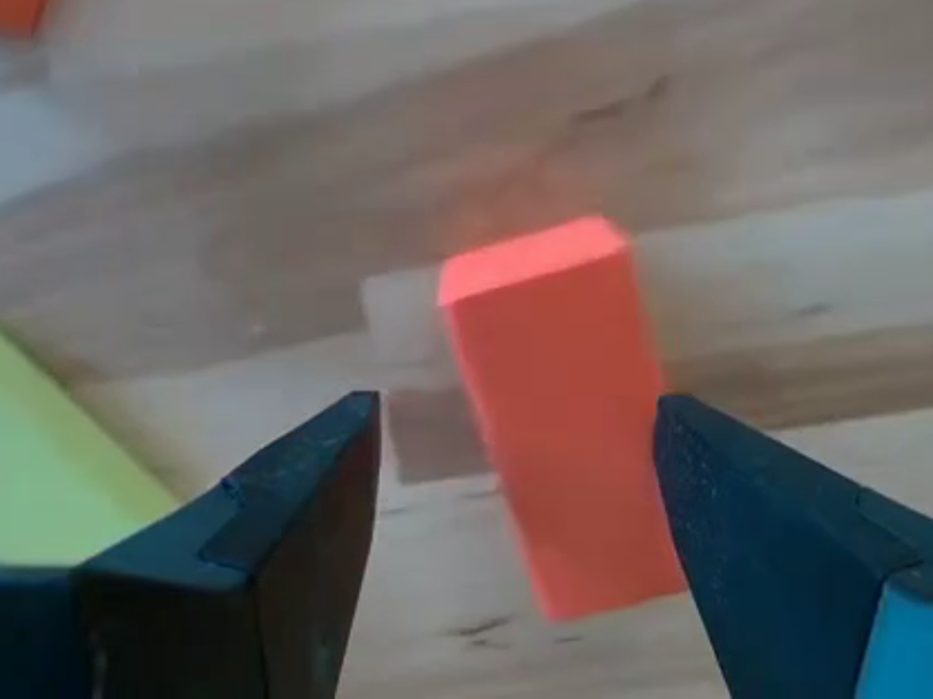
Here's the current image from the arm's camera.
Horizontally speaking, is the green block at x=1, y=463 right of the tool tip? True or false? false
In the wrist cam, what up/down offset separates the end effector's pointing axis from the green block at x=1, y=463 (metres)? down by 0.020 metres
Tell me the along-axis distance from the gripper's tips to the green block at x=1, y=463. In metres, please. around 0.021 metres
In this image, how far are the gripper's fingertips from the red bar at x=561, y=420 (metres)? around 0.007 metres
